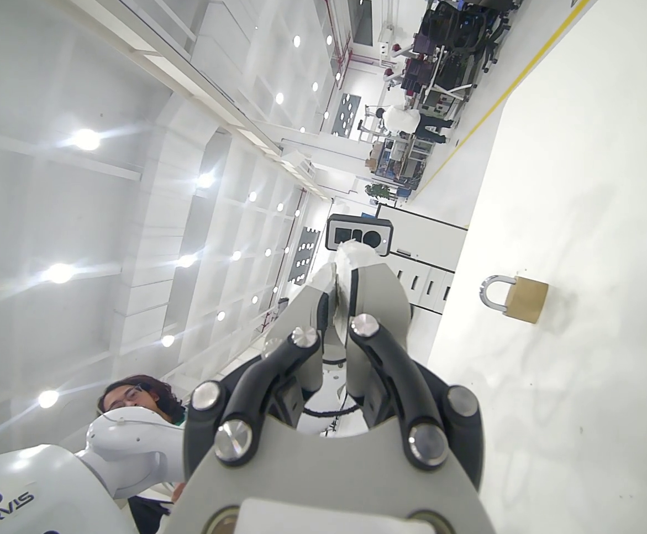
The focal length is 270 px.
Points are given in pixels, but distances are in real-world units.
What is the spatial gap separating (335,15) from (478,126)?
181.40 inches

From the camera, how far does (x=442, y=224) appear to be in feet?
7.627

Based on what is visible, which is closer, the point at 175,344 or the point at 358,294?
the point at 358,294

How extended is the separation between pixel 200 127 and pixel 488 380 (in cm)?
419.9

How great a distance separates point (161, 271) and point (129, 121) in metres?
1.935

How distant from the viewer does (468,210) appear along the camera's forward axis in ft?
9.038

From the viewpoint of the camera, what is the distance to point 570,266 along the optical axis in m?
0.248

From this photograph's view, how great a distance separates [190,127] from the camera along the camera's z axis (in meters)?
3.344

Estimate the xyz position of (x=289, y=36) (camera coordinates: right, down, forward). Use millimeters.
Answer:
(-600, -4117, 4443)

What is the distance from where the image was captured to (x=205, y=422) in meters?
0.066

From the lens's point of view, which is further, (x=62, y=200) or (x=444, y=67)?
(x=444, y=67)

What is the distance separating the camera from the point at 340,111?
655.7cm

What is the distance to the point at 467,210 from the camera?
2.785 metres

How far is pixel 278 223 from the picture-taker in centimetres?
645.5

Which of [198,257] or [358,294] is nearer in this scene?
[358,294]

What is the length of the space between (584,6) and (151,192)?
14.319 feet

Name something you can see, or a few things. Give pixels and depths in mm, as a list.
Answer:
- padlock [523,300]: 275 mm

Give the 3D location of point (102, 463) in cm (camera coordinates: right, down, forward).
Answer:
(-37.1, 33.1, 40.3)
